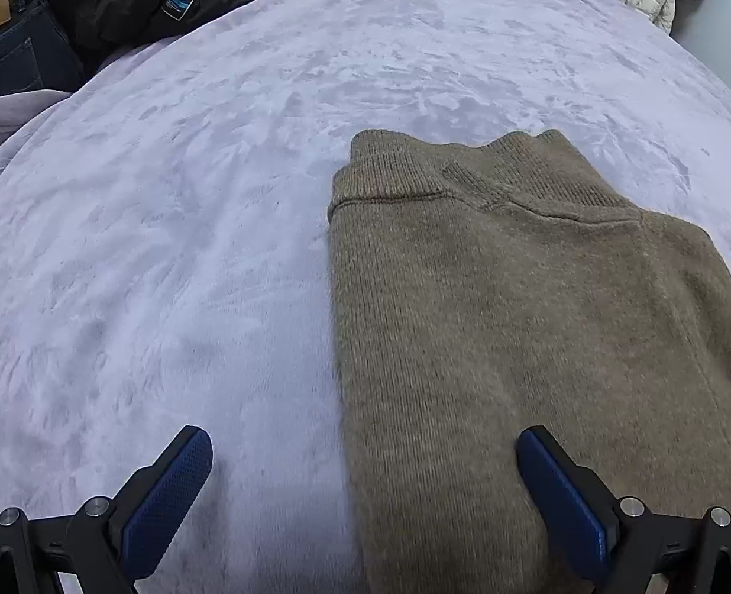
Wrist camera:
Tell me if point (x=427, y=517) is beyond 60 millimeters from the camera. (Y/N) Y
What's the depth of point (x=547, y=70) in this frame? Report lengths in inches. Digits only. 11.8
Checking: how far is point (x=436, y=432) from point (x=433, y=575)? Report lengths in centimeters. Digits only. 4.3
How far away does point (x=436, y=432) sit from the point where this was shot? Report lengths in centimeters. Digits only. 9.8
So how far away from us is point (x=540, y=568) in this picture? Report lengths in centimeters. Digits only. 7.5
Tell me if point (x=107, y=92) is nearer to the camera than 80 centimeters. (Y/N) Y
